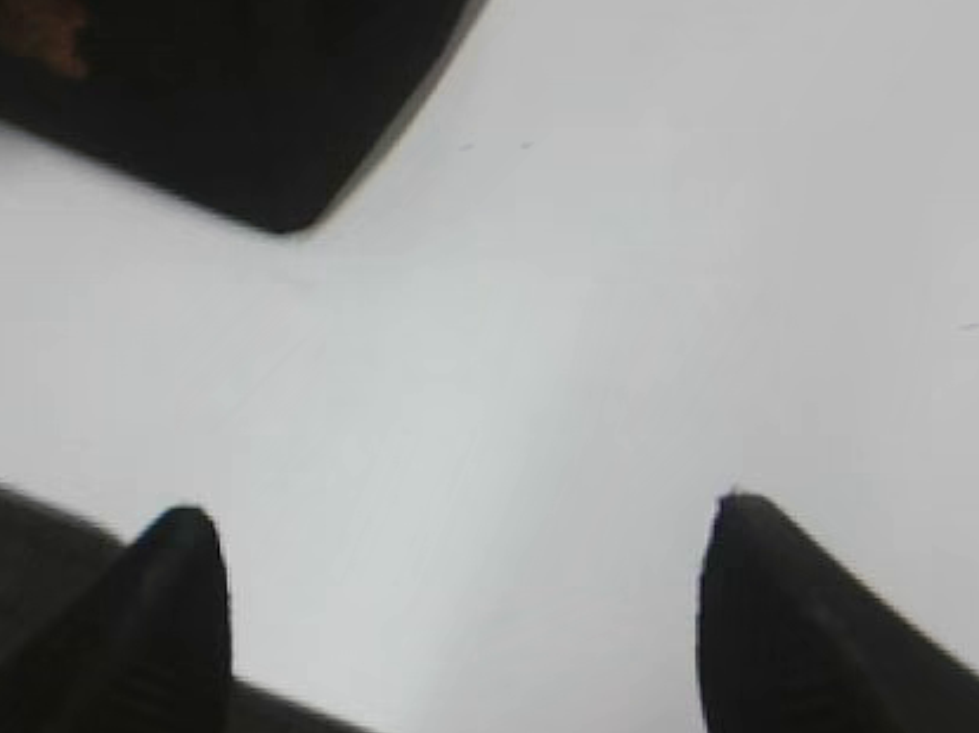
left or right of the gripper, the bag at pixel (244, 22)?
Left, I think.
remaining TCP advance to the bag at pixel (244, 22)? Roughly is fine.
I'd say 22 cm.
